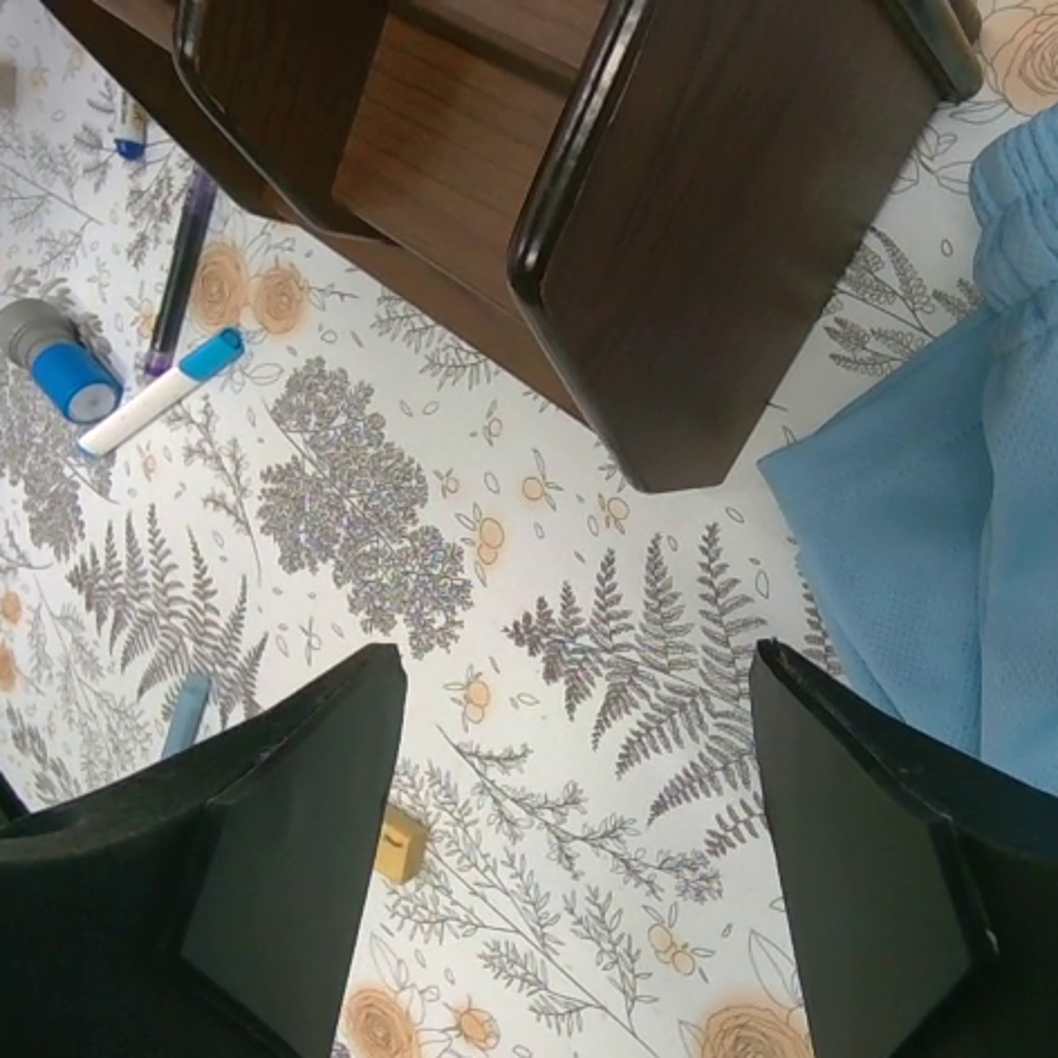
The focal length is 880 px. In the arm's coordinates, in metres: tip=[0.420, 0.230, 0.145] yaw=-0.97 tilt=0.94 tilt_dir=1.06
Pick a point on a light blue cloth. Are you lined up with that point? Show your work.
Light blue cloth: at (1047, 521)
Going straight down, the gripper lands at: (804, 591)
Offset right in the image ≈ 0.065 m
Offset up in the image ≈ 0.023 m
Image right, in the arm's axes = (cos(yaw), sin(yaw)) = (cos(-0.97), sin(-0.97)) = (0.565, -0.825)
Image up, in the arm's axes = (-sin(yaw), cos(yaw)) = (0.825, 0.565)
Move = offset right × image right + offset up × image up = 0.065 × (0.565, -0.825) + 0.023 × (0.825, 0.565) = (0.056, -0.041) m
New position = tip + move = (0.420, 0.230) + (0.056, -0.041) = (0.476, 0.189) m
Distance to move = √(0.056² + (-0.041)²) = 0.069 m
Lined up (within 0.02 m)? 0.069 ≥ 0.02, so no
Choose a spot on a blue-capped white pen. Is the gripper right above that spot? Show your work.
Blue-capped white pen: at (220, 348)
Going straight down, the gripper lands at: (804, 591)
Offset right in the image ≈ -0.247 m
Offset up in the image ≈ 0.088 m
Image right, in the arm's axes = (cos(yaw), sin(yaw)) = (cos(-0.97), sin(-0.97)) = (0.565, -0.825)
Image up, in the arm's axes = (-sin(yaw), cos(yaw)) = (0.825, 0.565)
Move = offset right × image right + offset up × image up = -0.247 × (0.565, -0.825) + 0.088 × (0.825, 0.565) = (-0.067, 0.253) m
New position = tip + move = (0.420, 0.230) + (-0.067, 0.253) = (0.353, 0.483) m
Distance to move = √((-0.067)² + 0.253²) = 0.262 m
Lined up (within 0.02 m)? 0.262 ≥ 0.02, so no
